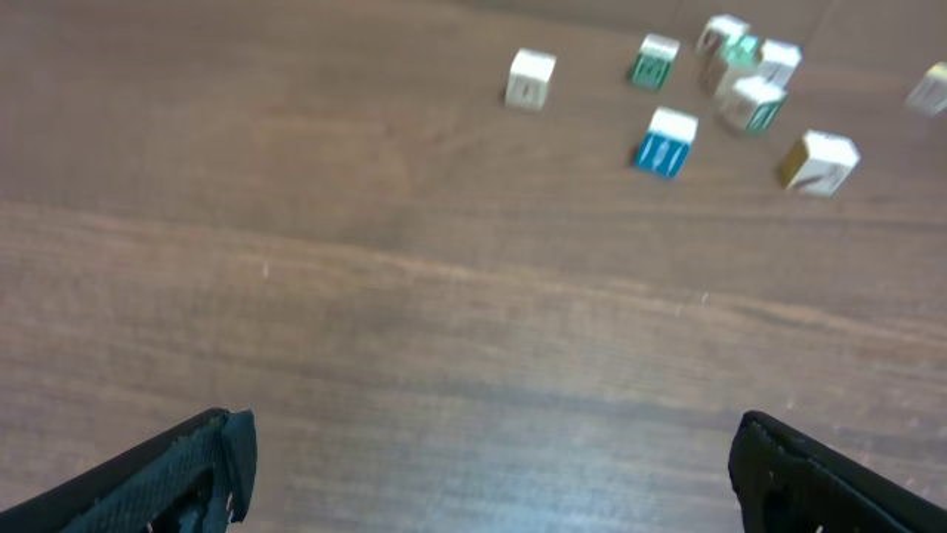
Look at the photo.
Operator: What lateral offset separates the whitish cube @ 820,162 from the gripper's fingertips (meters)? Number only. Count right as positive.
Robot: +0.237
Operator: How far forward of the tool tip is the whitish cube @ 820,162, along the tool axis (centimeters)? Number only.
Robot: 25.6
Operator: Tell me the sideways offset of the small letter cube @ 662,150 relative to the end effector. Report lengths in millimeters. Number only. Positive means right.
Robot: +127
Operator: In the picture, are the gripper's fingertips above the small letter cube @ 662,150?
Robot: no
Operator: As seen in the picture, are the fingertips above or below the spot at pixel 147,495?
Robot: above
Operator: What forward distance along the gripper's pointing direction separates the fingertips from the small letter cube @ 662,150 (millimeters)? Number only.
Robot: 260
